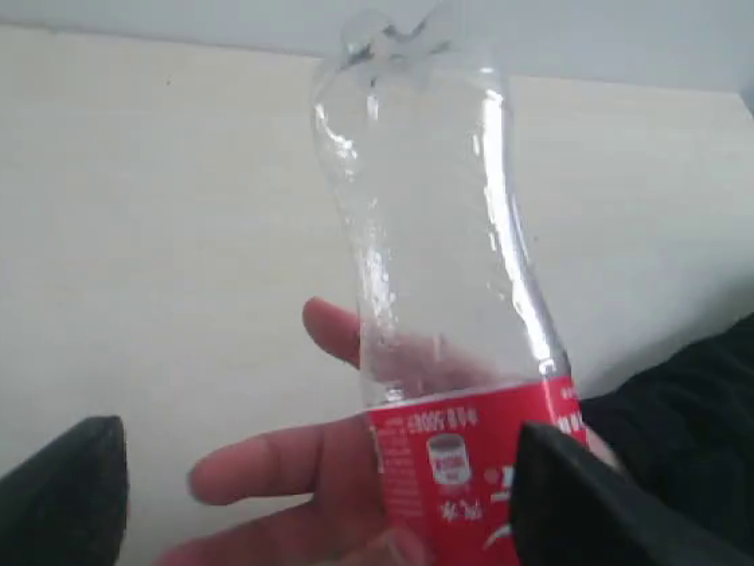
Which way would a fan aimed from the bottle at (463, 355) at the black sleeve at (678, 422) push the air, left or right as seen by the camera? right
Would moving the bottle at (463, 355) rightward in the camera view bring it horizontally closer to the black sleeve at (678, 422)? yes
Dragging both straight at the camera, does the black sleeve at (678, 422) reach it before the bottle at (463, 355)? no
